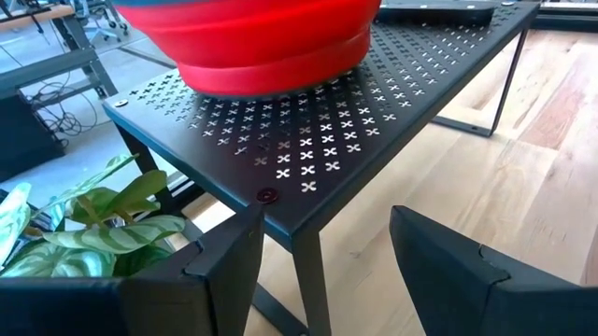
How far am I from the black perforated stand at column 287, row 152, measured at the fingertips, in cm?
The gap is 5.7 cm.

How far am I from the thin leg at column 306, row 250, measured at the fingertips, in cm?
The gap is 2.4 cm.

